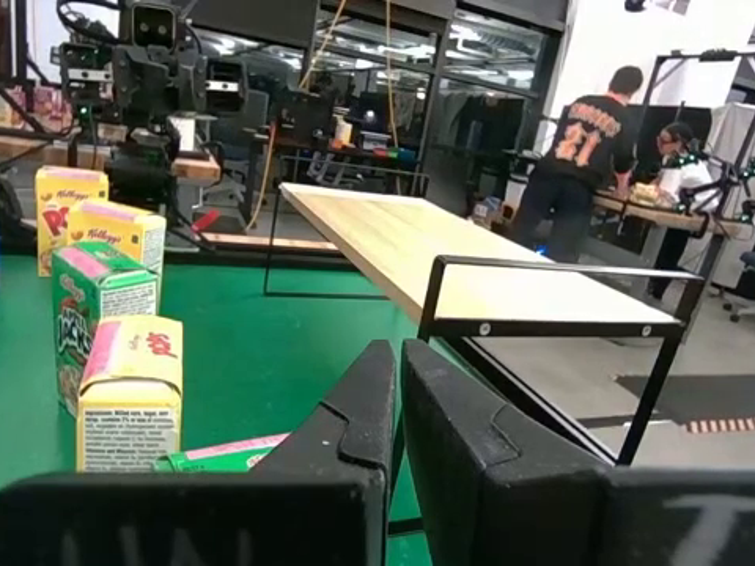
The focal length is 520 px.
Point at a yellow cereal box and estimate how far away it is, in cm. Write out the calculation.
Pixel: (120, 225)
Opposite edges: (69, 213), (164, 246)
Size in the image = √((164 − 69)² + (246 − 213)²) = 101 px
True size ≈ 8.4 cm
Distance from the camera = focal length × true size / size in the image = 520 × 8.4 / 101 = 43.2 cm
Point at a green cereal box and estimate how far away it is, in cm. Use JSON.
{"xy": [103, 283], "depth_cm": 31.6}
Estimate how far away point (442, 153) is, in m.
5.07
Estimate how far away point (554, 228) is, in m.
3.40
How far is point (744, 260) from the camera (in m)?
3.74
